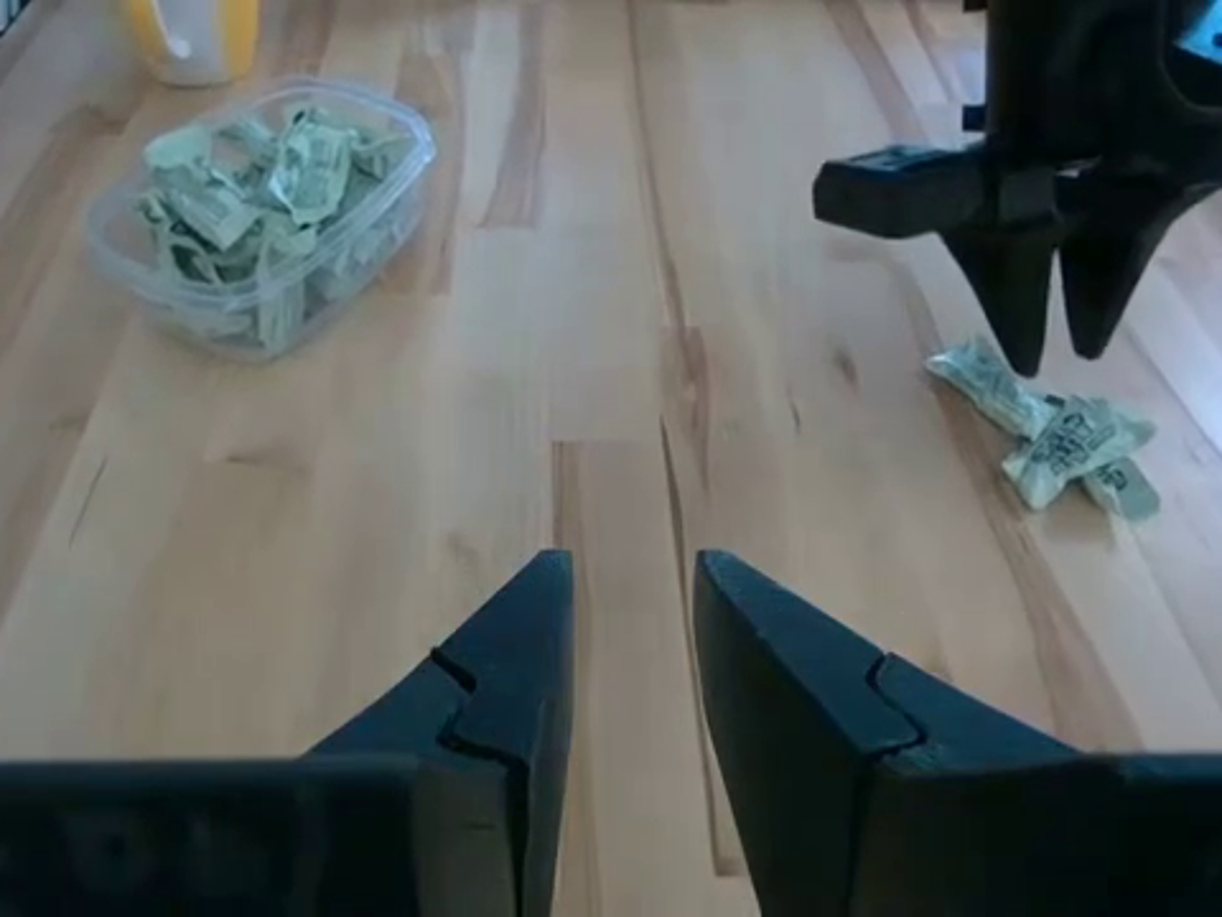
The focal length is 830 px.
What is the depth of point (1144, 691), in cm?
27.1
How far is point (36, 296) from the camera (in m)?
0.353
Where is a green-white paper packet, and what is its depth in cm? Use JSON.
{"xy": [1090, 436], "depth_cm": 31.7}
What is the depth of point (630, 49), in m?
0.512
